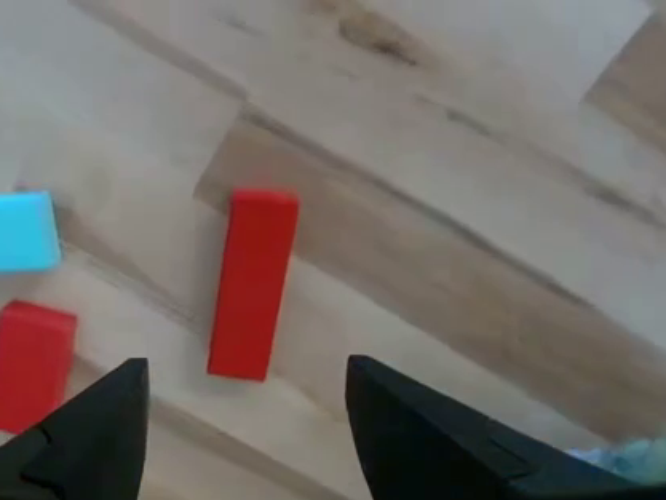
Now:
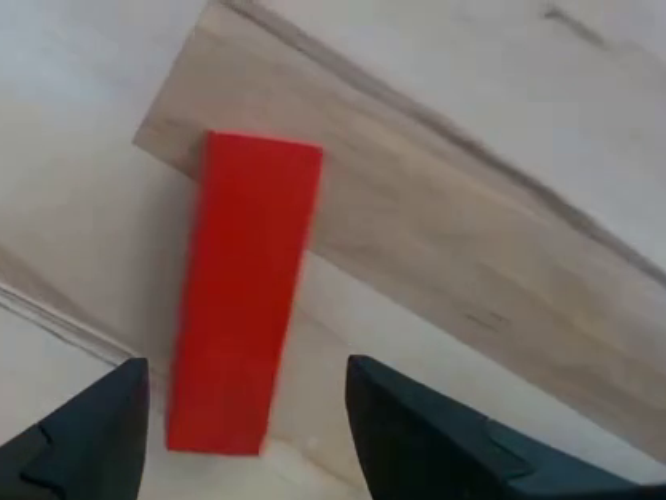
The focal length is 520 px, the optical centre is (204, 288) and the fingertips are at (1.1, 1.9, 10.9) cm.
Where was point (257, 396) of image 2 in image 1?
[262, 345]
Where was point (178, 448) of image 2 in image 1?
[214, 373]
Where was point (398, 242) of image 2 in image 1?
[358, 255]
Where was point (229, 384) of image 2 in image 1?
[244, 336]
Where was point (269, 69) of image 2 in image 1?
[273, 154]
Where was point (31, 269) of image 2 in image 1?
[133, 265]
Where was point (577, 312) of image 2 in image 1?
[485, 302]
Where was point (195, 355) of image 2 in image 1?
[225, 318]
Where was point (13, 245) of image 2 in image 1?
[125, 251]
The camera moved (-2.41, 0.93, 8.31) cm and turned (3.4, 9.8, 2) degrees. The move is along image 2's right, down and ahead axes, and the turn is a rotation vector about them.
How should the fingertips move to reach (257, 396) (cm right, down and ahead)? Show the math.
Same point in image 1: (262, 345)
Lens distortion: small
Without the rotation = (262, 345) rotated by (-3.4, -9.8, -2) degrees = (175, 376)
Parallax in x = 175 - 257 = -82 px
Pixels from centre = 175 - 204 = -29 px
Depth = (focal length * move right - pixels from centre * move ahead) / parallax = (520 * (-2.41) - (-29) * 8.31) / (-82) = (-1253.2 - (-240.99)) / (-82) = -1012.21 / (-82) = 12.3 cm
Right of the camera = (x - centre x) * depth / focal length = (257 - 204) * 12.3 / 520 = 1.3 cm
Down from the camera = (y - centre y) * depth / focal length = (396 - 288) * 12.3 / 520 = 2.6 cm
From the fingertips = (right, down, depth) - fingertips = (1.3, 2.6, 12.3) - (1.1, 1.9, 10.9) = (0.2, 0.7, 1.4) cm
If I closed now, would that point be between the fingertips? maybe
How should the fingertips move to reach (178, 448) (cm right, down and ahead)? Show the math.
Same point in image 1: (214, 373)
Lens distortion: small
Without the rotation = (214, 373) rotated by (-3.4, -9.8, -2) degrees = (128, 407)
Parallax in x = 128 - 178 = -50 px
Pixels from centre = 128 - 204 = -76 px
Depth = (focal length * move right - pixels from centre * move ahead) / parallax = (520 * (-2.41) - (-76) * 8.31) / (-50) = (-1253.2 - (-631.56)) / (-50) = -621.64 / (-50) = 12.4 cm
Right of the camera = (x - centre x) * depth / focal length = (178 - 204) * 12.4 / 520 = -0.6 cm
Down from the camera = (y - centre y) * depth / focal length = (448 - 288) * 12.4 / 520 = 3.8 cm
From the fingertips = (right, down, depth) - fingertips = (-0.6, 3.8, 12.4) - (1.1, 1.9, 10.9) = (-1.7, 1.9, 1.5) cm
If I closed now, would that point be between the fingertips? no
